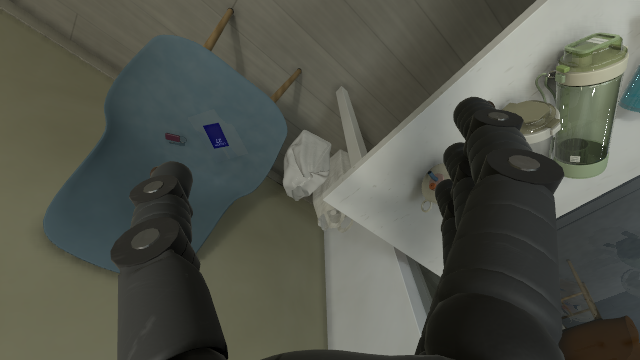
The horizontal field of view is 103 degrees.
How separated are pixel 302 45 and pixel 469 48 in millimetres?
717

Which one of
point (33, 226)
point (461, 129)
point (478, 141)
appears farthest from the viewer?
point (33, 226)

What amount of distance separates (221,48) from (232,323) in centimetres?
105.4

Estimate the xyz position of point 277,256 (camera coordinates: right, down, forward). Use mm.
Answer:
(-179, 322, 1083)

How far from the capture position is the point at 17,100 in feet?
2.554

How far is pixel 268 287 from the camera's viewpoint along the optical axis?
956 millimetres

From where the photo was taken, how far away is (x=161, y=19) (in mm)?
1028

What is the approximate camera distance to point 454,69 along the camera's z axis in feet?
3.789

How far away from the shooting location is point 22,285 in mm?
546

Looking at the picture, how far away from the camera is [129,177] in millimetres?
793

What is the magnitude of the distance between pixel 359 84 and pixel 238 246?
877 mm

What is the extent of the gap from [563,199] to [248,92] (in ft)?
2.865

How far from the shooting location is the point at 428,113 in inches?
19.27

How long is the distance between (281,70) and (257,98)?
0.439 metres

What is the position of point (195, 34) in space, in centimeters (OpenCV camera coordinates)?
(-51.3, -60.0, 106.0)

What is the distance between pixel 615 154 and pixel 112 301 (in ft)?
3.918

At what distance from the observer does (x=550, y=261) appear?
0.154ft

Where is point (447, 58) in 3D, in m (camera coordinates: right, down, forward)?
(0.559, -0.533, 1.128)

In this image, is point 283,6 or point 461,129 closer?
point 461,129

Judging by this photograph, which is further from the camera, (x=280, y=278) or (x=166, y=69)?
(x=280, y=278)

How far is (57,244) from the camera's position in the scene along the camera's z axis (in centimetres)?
60.7

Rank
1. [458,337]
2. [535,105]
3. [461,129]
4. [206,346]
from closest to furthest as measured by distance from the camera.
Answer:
[458,337] → [206,346] → [461,129] → [535,105]

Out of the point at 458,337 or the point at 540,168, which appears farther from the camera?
the point at 540,168
